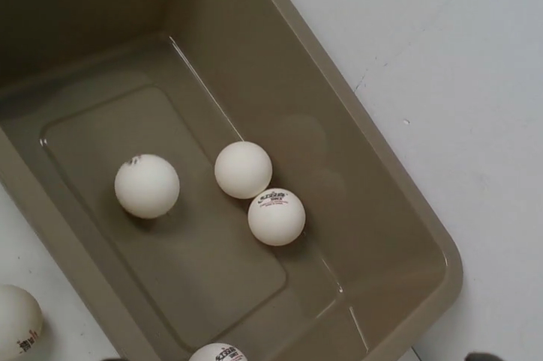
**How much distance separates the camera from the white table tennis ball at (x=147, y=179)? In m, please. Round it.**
Around 0.42 m.

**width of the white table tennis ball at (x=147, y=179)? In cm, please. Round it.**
Close to 4 cm.

